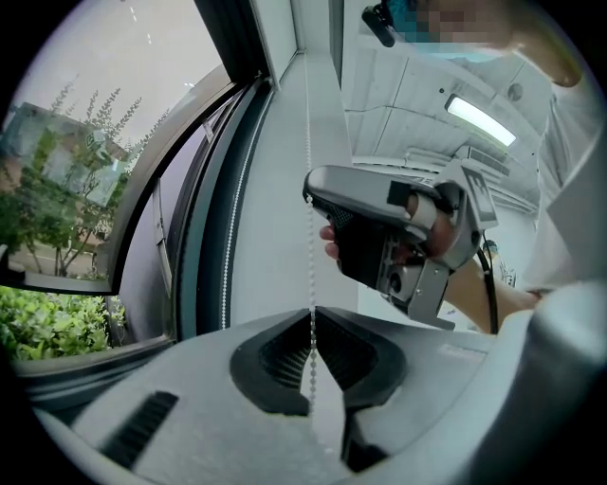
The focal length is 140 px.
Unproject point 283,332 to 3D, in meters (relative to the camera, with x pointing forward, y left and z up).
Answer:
(0.072, 0.013, -0.051)

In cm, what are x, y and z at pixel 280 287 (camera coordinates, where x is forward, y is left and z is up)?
(23.4, 4.4, -7.8)

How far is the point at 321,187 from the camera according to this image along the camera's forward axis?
0.101 m

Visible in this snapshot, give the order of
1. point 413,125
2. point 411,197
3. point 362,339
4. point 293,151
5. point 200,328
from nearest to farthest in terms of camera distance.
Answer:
1. point 362,339
2. point 411,197
3. point 200,328
4. point 293,151
5. point 413,125

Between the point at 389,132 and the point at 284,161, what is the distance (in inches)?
73.18

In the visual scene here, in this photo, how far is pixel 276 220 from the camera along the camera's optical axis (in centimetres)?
26.0

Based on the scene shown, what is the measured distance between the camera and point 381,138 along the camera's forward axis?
4.726 feet

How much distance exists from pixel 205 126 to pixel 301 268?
17.12 inches

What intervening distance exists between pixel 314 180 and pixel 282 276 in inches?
6.98

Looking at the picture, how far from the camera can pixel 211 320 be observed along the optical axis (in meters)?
0.198

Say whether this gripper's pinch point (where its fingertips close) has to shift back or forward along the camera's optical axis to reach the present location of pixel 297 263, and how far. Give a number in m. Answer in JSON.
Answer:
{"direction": "forward", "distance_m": 0.129}

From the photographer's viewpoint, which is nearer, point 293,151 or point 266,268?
point 266,268

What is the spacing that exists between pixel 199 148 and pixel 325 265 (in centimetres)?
42.5

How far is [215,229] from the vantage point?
23.1cm

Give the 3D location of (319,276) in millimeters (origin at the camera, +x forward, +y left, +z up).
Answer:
(229, -21, -57)

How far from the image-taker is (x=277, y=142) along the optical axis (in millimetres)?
302

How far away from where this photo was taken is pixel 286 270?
0.239 m

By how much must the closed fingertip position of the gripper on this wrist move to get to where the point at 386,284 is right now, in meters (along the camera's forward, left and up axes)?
(0.010, -0.067, 0.013)

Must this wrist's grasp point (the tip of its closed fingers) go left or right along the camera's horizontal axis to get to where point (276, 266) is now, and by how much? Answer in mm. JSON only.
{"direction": "left", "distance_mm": 59}

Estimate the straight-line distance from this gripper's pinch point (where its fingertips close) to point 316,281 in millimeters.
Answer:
119

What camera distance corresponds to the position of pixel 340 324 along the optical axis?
3.10 inches

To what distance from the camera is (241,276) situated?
24.5cm

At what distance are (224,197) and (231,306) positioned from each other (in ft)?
0.673

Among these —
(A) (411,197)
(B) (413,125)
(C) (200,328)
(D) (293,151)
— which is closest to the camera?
(A) (411,197)

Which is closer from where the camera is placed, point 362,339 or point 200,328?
point 362,339

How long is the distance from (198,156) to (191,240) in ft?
0.783

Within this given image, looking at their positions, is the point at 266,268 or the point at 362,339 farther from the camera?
the point at 266,268
